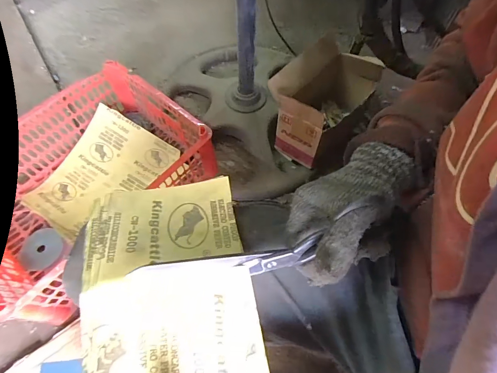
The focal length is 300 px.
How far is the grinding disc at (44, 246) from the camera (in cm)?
60.6
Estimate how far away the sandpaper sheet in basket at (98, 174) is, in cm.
66.5
